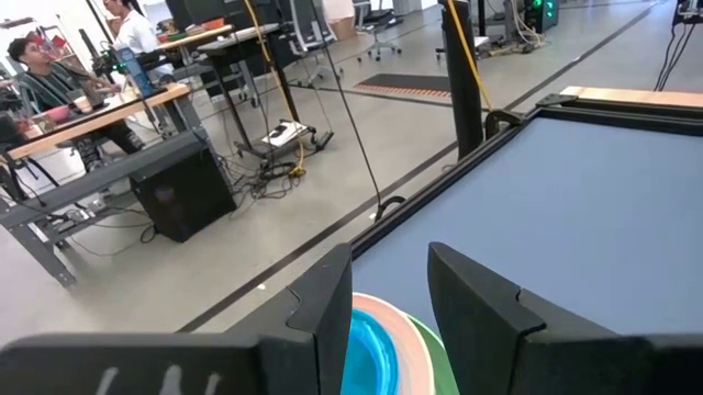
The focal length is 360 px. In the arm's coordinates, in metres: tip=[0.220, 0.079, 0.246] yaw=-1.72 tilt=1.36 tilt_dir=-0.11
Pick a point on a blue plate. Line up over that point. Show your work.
Blue plate: pixel (365, 350)
Where the gripper would land: below the image
Offset right in the image ≈ -0.040 m
Offset up in the image ≈ 0.117 m
Image right, in the arm's axes = (cos(yaw), sin(yaw)) = (cos(-1.72), sin(-1.72)) = (-0.149, -0.989)
Image up, in the arm's axes = (-sin(yaw), cos(yaw)) = (0.989, -0.149)
Move = offset right × image right + offset up × image up = -0.040 × (-0.149, -0.989) + 0.117 × (0.989, -0.149) = (0.122, 0.022) m
New position = tip + move = (0.220, 0.079) + (0.122, 0.022) = (0.342, 0.101) m
Length of the move = √(0.122² + 0.022²) = 0.124 m
Already lined up (within 0.02 m)? 0.124 ≥ 0.02, so no
